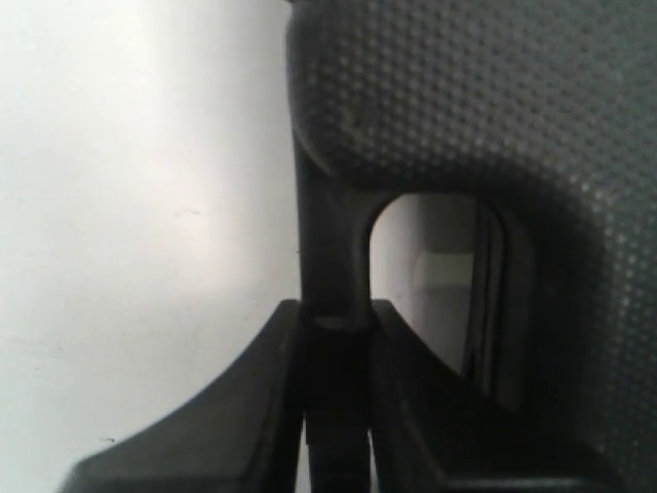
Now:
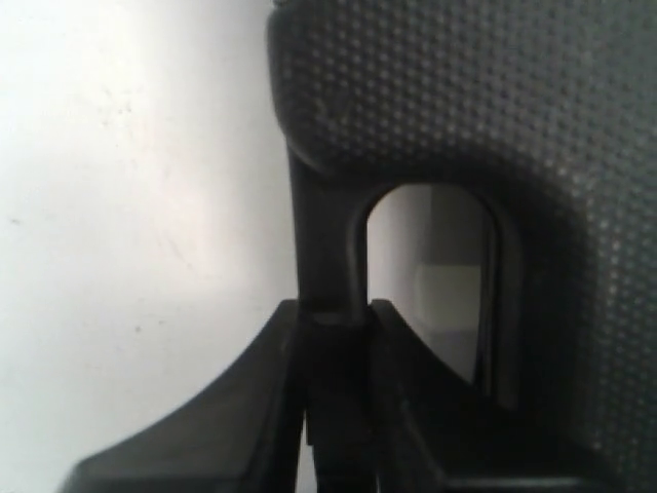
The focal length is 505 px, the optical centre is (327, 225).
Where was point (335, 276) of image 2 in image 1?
moved
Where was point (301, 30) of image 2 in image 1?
moved
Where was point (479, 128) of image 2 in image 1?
moved
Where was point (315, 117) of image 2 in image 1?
moved
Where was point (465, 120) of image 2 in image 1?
moved
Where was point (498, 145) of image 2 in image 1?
moved
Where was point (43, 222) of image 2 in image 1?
out of view
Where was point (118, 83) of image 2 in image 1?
out of view
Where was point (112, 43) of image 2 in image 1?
out of view
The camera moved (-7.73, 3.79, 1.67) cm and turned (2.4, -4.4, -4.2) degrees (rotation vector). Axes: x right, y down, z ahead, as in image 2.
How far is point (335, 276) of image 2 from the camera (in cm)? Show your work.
Match in image 1: it moved, so can't triangulate
Estimated depth ≈ 10.0 cm
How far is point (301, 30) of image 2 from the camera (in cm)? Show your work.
Match in image 1: it moved, so can't triangulate
Estimated depth ≈ 6.8 cm
